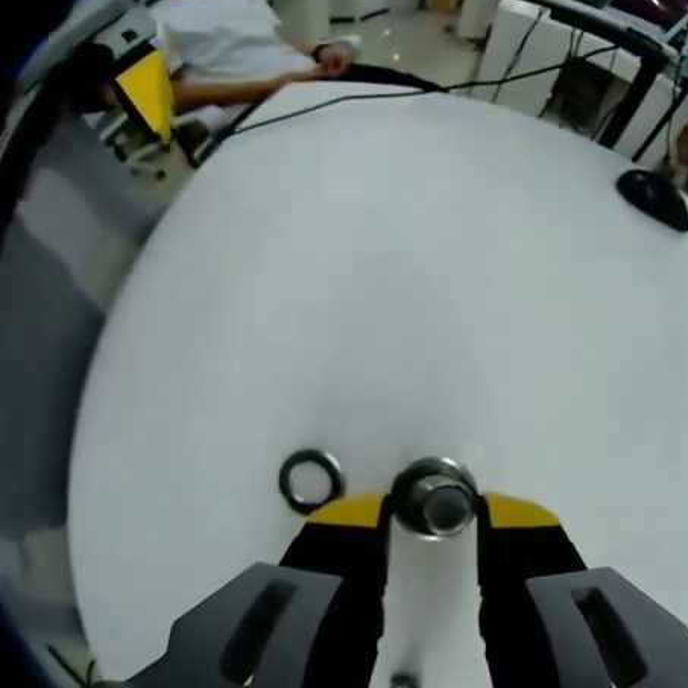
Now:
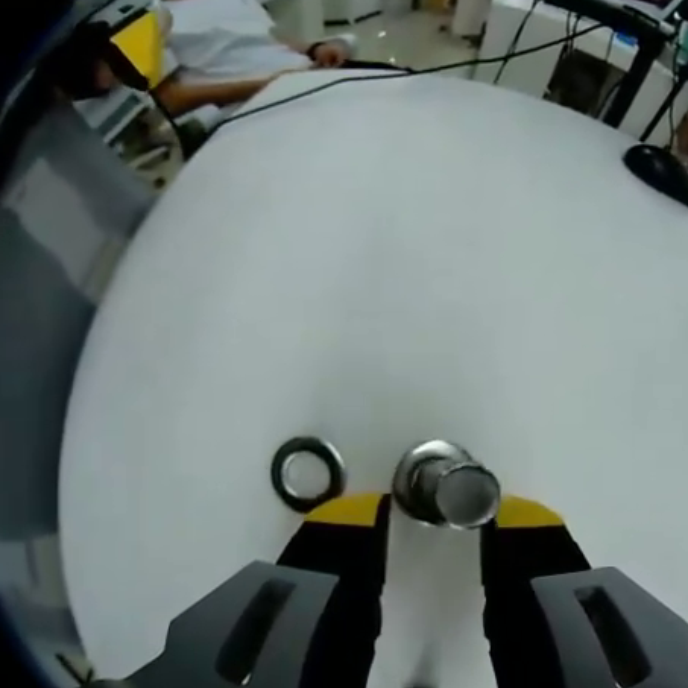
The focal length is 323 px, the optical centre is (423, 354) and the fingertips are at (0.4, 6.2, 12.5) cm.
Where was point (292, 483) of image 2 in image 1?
[297, 490]
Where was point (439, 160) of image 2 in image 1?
[438, 186]
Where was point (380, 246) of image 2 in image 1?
[381, 271]
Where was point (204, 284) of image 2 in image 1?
[214, 301]
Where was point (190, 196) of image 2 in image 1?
[198, 209]
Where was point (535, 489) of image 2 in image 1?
[530, 491]
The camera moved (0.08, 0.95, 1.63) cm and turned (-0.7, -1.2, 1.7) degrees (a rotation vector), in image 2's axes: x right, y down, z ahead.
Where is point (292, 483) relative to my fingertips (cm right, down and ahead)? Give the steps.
In image 1: (297, 490)
Lens distortion: large, but it mostly cancels out here
With the camera's turn undone = (297, 490) rotated by (0.7, 1.2, -1.7) degrees = (309, 488)
Shift in x = 309 - 292 = 17 px
Pixels from centre = 309 - 423 = -114 px
Depth = (focal length * move right - pixels from centre * move ahead) / shift = (323 * 0.08 - (-114) * 1.63) / 17 = (25.84 - (-185.82)) / 17 = 211.66 / 17 = 12.5 cm
Right of the camera: about -5.8 cm
Down from the camera: about 5.6 cm
From the fingertips = (right, down, depth) - fingertips = (-5.8, 5.6, 12.5) - (0.4, 6.2, 12.5) = (-6.2, -0.6, 0.0) cm
Is that point where the fingertips would close? no
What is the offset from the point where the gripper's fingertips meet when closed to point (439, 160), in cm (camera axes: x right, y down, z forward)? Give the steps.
In image 1: (438, 186)
Lens distortion: too large to triangulate
Depth: about 20.2 cm
Right of the camera: about 1.1 cm
Down from the camera: about -14.0 cm
From the fingertips = (right, down, depth) - fingertips = (1.1, -14.0, 20.2) - (0.4, 6.2, 12.5) = (0.7, -20.2, 7.7) cm
Is that point where the fingertips would close? no
